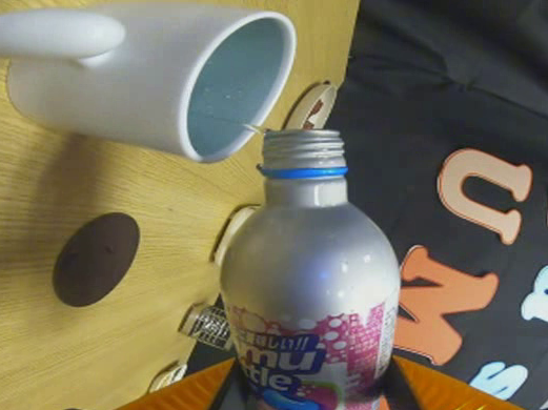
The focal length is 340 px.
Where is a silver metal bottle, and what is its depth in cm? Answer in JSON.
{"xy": [310, 290], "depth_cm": 10.4}
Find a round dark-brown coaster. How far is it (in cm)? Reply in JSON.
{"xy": [96, 259], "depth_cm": 26.6}
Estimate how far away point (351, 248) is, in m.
0.109
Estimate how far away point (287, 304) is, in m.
0.105
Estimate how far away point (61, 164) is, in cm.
17.8
